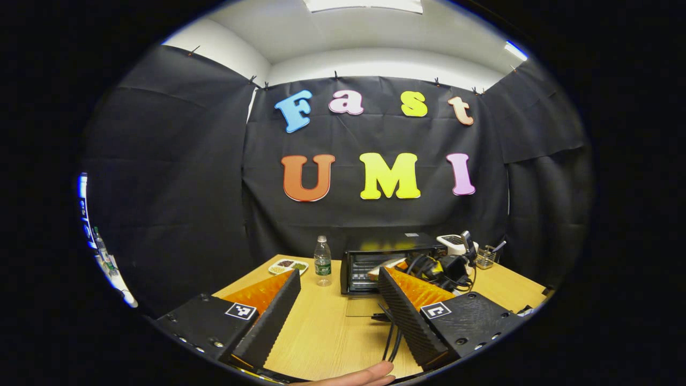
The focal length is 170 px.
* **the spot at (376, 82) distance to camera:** 94.1 centimeters
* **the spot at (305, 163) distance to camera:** 93.7 centimeters
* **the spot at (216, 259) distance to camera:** 66.9 centimeters
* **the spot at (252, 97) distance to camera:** 93.8 centimeters
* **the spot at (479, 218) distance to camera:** 75.4 centimeters
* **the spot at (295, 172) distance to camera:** 93.3 centimeters
